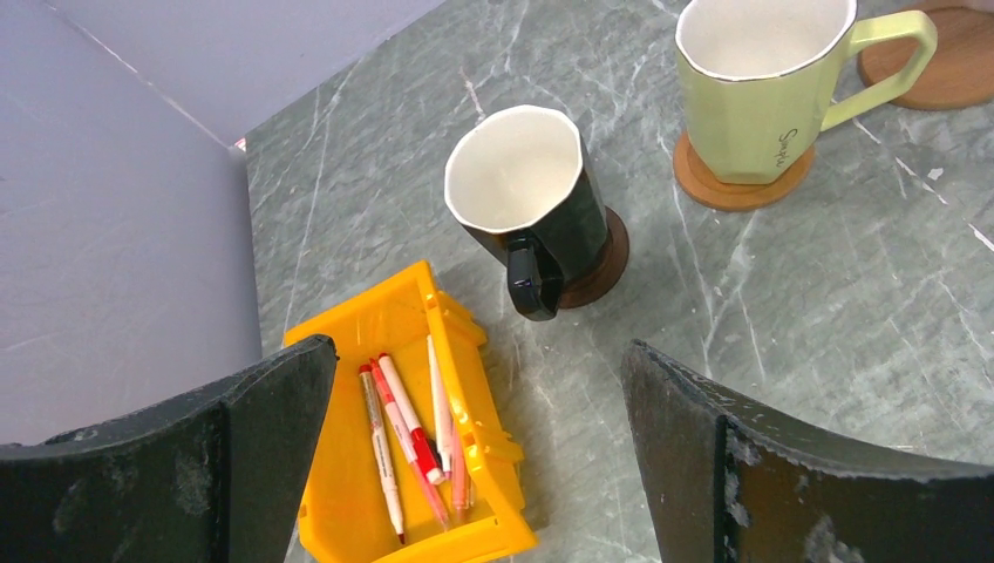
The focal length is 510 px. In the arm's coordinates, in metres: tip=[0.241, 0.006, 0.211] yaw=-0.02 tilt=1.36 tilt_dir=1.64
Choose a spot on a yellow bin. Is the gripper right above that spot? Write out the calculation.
Yellow bin: pixel (385, 321)
Going straight down, the gripper lands at: (613, 445)
Offset right in the image ≈ -0.146 m
Offset up in the image ≈ 0.086 m
Image right, in the arm's axes = (cos(yaw), sin(yaw)) = (cos(-0.02), sin(-0.02)) = (1.000, -0.020)
Image up, in the arm's axes = (-sin(yaw), cos(yaw)) = (0.020, 1.000)
Move = offset right * image right + offset up * image up = -0.146 * (1.000, -0.020) + 0.086 * (0.020, 1.000) = (-0.144, 0.089) m
New position = tip + move = (0.241, 0.006) + (-0.144, 0.089) = (0.097, 0.095) m
Length of the move = sqrt((-0.144)^2 + 0.089^2) = 0.169 m
Lined up (within 0.02 m)? 0.169 >= 0.02, so no
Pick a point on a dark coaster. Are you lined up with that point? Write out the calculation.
Dark coaster: pixel (594, 284)
Going straight down, the gripper lands at: (613, 445)
Offset right in the image ≈ 0.000 m
Offset up in the image ≈ 0.105 m
Image right, in the arm's axes = (cos(yaw), sin(yaw)) = (cos(-0.02), sin(-0.02)) = (1.000, -0.020)
Image up, in the arm's axes = (-sin(yaw), cos(yaw)) = (0.020, 1.000)
Move = offset right * image right + offset up * image up = 0.000 * (1.000, -0.020) + 0.105 * (0.020, 1.000) = (0.002, 0.105) m
New position = tip + move = (0.241, 0.006) + (0.002, 0.105) = (0.243, 0.111) m
Length of the move = sqrt(0.002^2 + 0.105^2) = 0.105 m
Lined up (within 0.02 m)? 0.105 >= 0.02, so no
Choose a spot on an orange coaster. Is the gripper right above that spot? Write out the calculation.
Orange coaster: pixel (715, 194)
Going straight down, the gripper lands at: (613, 445)
Offset right in the image ≈ 0.088 m
Offset up in the image ≈ 0.161 m
Image right, in the arm's axes = (cos(yaw), sin(yaw)) = (cos(-0.02), sin(-0.02)) = (1.000, -0.020)
Image up, in the arm's axes = (-sin(yaw), cos(yaw)) = (0.020, 1.000)
Move = offset right * image right + offset up * image up = 0.088 * (1.000, -0.020) + 0.161 * (0.020, 1.000) = (0.091, 0.159) m
New position = tip + move = (0.241, 0.006) + (0.091, 0.159) = (0.332, 0.165) m
Length of the move = sqrt(0.091^2 + 0.159^2) = 0.183 m
Lined up (within 0.02 m)? 0.183 >= 0.02, so no
